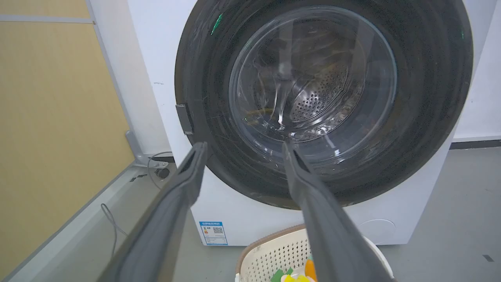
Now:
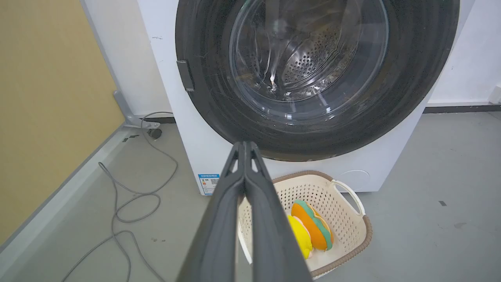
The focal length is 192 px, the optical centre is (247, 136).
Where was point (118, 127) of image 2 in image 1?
[127, 166]
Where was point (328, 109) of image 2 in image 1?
[336, 152]
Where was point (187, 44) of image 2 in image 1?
[187, 88]
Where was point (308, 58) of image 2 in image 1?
[316, 96]
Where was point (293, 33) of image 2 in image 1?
[298, 74]
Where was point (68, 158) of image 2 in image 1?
[72, 199]
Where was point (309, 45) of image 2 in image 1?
[316, 84]
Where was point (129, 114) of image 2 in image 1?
[139, 154]
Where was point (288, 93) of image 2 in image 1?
[292, 133]
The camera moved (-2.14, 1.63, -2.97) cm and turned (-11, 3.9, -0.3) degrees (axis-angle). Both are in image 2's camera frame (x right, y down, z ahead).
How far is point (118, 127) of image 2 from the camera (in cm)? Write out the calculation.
Same point in image 1: (127, 166)
Lens distortion: small
Without the rotation = (127, 166) rotated by (11, -3.9, 0.3) degrees = (109, 129)
Shift in x = 109 - 118 = -9 px, too small to triangulate
Depth by eye ≈ 100.6 cm
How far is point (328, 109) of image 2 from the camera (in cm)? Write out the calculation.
Same point in image 1: (336, 152)
Lens distortion: small
Without the rotation = (336, 152) rotated by (11, -3.9, 0.3) degrees = (321, 115)
Shift in x = 321 - 328 = -7 px, too small to triangulate
Depth by eye ≈ 45.7 cm
